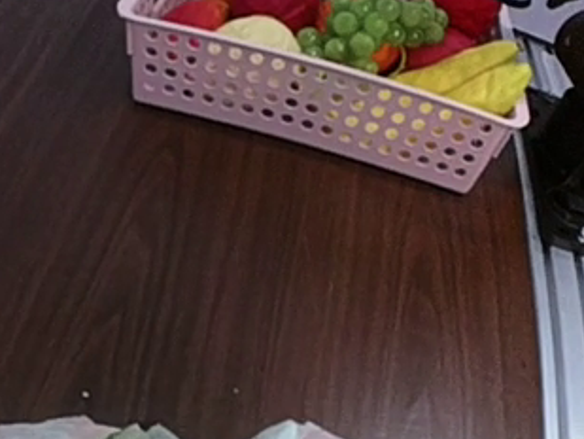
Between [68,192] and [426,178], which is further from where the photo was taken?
[426,178]

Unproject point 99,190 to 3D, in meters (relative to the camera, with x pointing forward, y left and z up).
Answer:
(0.412, 0.128, 0.021)

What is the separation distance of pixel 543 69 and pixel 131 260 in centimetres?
49.7

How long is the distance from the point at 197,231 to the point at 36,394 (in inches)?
5.80

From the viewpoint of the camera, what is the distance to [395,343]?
0.383m

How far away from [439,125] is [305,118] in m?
0.095

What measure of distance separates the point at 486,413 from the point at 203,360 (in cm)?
17.5

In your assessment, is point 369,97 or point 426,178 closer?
point 369,97

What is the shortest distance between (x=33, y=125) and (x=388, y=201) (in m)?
0.266

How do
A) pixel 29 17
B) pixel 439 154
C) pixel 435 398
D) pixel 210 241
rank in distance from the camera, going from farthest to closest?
pixel 29 17 > pixel 439 154 > pixel 210 241 > pixel 435 398

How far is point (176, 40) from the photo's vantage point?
0.421 meters

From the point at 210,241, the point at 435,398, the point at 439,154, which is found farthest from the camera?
the point at 439,154

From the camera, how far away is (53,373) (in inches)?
12.65

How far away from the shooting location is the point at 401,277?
418 millimetres

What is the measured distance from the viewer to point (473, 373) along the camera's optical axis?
1.250 ft

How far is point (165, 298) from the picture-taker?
1.210ft

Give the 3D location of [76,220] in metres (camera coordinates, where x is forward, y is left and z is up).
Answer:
(0.392, 0.138, 0.001)

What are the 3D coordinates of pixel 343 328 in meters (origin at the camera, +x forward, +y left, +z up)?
(0.382, -0.031, -0.065)

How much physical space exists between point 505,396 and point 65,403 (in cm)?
26.4

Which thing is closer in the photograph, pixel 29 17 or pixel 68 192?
pixel 68 192

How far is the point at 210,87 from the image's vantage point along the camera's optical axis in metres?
0.448

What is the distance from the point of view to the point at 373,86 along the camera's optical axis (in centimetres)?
41.9

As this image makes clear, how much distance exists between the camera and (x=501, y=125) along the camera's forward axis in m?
0.418
